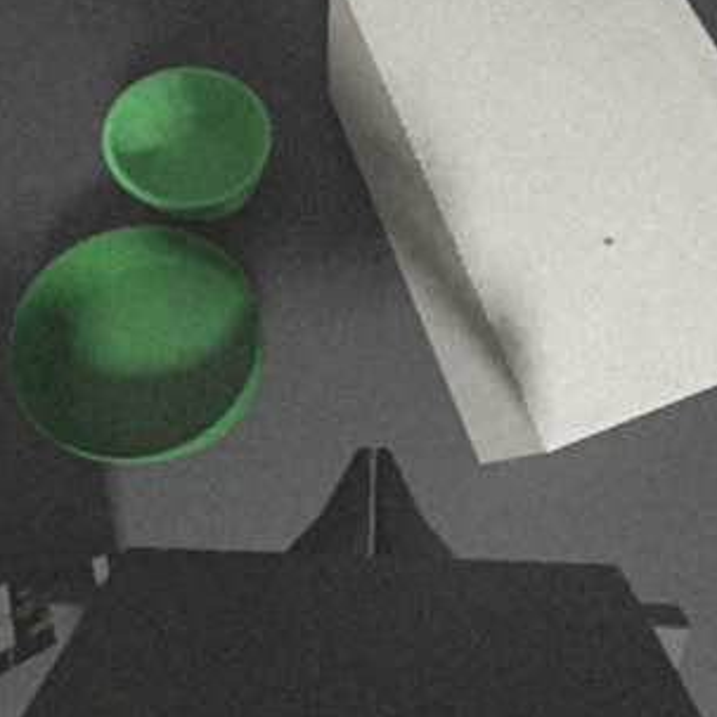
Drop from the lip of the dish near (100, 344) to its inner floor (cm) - 3.0 centimeters
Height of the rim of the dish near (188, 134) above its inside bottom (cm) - 2.8 centimeters
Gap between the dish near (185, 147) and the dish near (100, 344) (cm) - 1.0 centimeters
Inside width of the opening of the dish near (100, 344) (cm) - 9.3 centimeters
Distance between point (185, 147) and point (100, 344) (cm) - 10.4 centimeters
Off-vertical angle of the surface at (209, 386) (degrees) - 90 degrees
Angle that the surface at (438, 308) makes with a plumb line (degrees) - 0 degrees
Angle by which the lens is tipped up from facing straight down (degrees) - 14 degrees
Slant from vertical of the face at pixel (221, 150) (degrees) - 90 degrees
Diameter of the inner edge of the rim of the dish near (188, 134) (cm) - 6.6 centimeters
